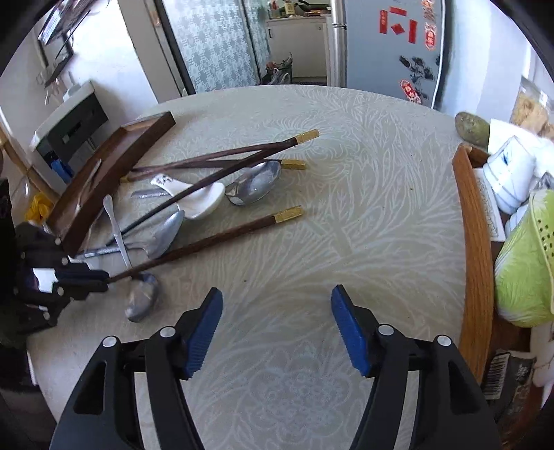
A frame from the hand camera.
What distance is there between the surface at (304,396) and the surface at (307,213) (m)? 0.127m
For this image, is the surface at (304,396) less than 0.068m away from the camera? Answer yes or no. no
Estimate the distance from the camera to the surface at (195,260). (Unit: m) 0.153m
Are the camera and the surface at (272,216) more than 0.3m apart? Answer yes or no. no
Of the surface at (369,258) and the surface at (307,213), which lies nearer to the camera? the surface at (369,258)
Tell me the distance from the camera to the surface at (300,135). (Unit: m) 0.170m
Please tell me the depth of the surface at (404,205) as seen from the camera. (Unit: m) 0.151m
